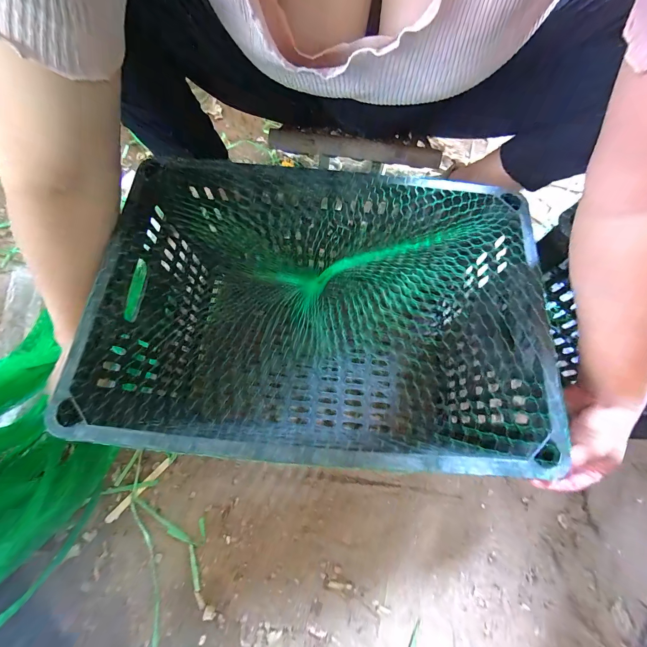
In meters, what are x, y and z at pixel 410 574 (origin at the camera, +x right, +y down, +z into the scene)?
(0.119, 0.343, 0.394)

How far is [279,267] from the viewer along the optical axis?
1.543 feet

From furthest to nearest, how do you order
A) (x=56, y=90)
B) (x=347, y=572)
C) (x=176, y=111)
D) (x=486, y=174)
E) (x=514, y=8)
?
(x=486, y=174) → (x=347, y=572) → (x=176, y=111) → (x=56, y=90) → (x=514, y=8)

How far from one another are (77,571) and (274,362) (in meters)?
0.38

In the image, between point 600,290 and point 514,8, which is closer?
point 514,8

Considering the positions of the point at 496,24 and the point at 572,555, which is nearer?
the point at 496,24

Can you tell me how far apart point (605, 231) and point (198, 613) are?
0.62 metres

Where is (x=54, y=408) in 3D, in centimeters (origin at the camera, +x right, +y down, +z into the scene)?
(-22.2, 7.0, 23.7)

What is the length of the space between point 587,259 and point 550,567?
0.43 meters

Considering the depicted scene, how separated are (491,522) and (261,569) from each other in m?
0.33

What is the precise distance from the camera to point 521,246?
301mm

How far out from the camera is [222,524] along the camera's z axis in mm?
412

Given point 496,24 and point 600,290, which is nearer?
point 496,24

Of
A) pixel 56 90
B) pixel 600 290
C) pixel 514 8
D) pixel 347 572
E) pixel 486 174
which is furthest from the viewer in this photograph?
pixel 486 174

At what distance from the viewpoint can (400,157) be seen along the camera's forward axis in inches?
18.18

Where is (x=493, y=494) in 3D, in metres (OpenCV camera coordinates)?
(0.251, 0.253, 0.425)

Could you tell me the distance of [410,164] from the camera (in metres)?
0.47

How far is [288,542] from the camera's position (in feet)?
1.33

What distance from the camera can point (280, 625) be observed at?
0.37 m

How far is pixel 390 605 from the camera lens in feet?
1.25

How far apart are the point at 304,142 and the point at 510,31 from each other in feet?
1.11

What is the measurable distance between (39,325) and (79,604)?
0.40 metres

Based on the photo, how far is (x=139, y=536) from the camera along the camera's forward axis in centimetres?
40.5
